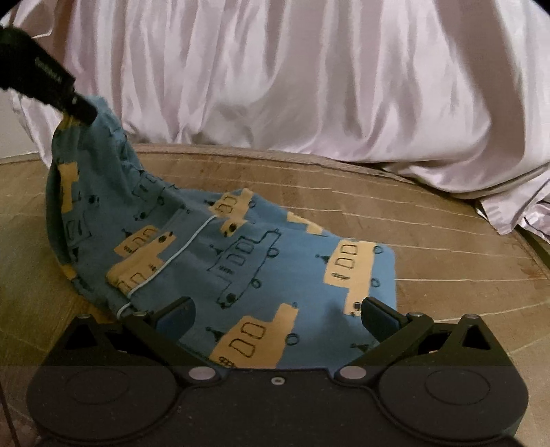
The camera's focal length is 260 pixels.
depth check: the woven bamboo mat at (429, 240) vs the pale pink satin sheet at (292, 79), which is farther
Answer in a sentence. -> Seen from the camera, of the woven bamboo mat at (429, 240) and the pale pink satin sheet at (292, 79) the further one is the pale pink satin sheet.
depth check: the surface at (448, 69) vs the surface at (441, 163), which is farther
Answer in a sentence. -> Seen from the camera, of the surface at (448, 69) and the surface at (441, 163) the further one is the surface at (441, 163).
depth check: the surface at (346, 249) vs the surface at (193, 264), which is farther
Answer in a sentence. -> Seen from the camera, of the surface at (346, 249) and the surface at (193, 264) the further one is the surface at (346, 249).
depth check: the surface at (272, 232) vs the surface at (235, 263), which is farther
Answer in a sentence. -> Seen from the camera, of the surface at (272, 232) and the surface at (235, 263) the further one is the surface at (272, 232).
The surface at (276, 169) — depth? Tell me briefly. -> The depth of the surface at (276, 169) is 0.414 metres.
